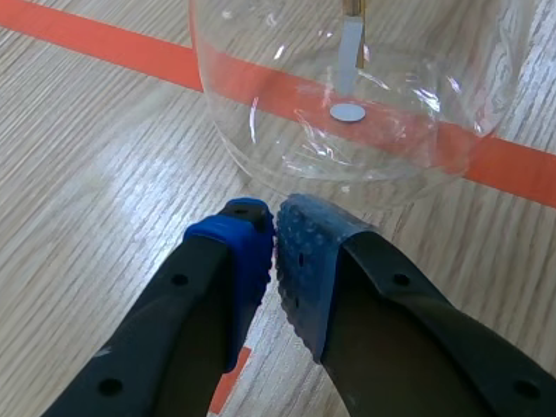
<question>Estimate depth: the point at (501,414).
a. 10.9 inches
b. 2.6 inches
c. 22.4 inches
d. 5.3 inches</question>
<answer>b. 2.6 inches</answer>
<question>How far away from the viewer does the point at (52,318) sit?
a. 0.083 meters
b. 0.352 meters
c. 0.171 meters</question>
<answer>c. 0.171 meters</answer>
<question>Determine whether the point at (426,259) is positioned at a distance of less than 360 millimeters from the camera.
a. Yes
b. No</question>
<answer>a. Yes</answer>
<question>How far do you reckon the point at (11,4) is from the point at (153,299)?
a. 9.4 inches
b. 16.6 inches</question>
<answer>a. 9.4 inches</answer>
